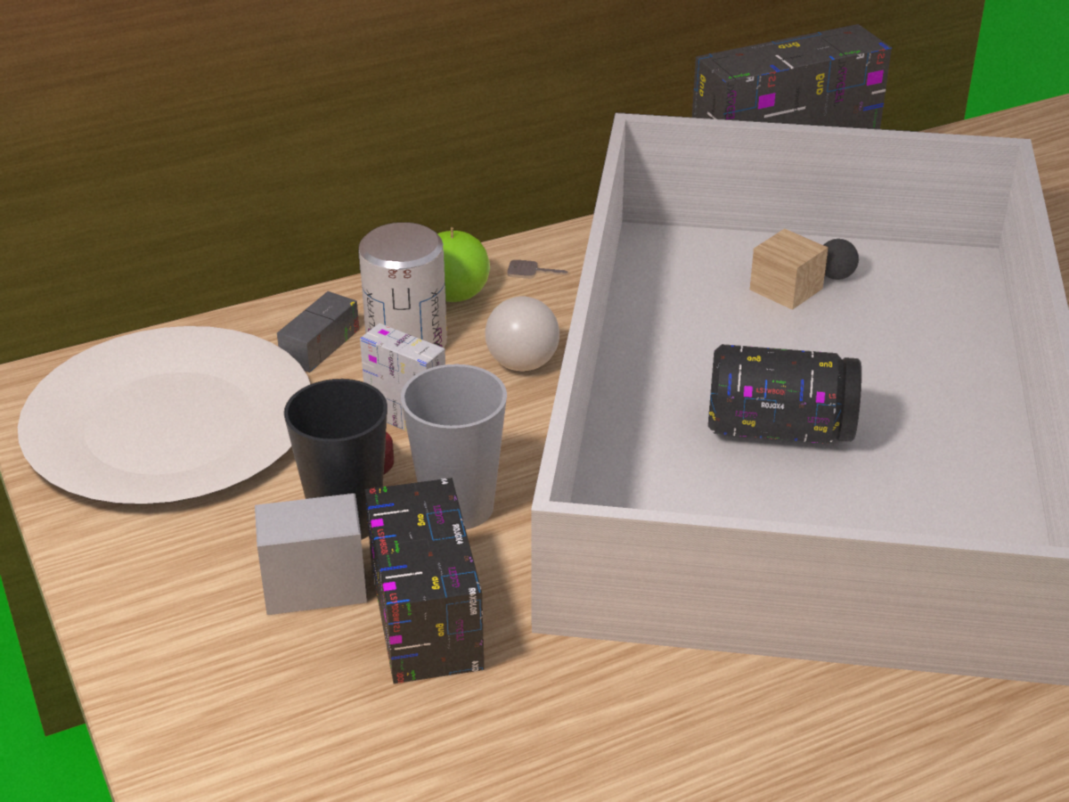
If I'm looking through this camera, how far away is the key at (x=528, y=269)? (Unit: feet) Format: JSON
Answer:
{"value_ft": 5.2}
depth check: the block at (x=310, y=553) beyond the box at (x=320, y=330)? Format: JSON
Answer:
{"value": false}
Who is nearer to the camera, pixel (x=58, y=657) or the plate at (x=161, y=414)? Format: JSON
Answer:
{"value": "plate at (x=161, y=414)"}
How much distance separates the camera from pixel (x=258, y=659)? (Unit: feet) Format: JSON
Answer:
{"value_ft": 3.8}
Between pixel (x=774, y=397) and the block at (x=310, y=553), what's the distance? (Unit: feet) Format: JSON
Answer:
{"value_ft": 1.3}
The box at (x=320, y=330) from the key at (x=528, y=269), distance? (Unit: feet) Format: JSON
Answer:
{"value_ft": 0.8}
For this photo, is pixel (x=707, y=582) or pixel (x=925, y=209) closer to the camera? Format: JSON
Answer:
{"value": "pixel (x=707, y=582)"}
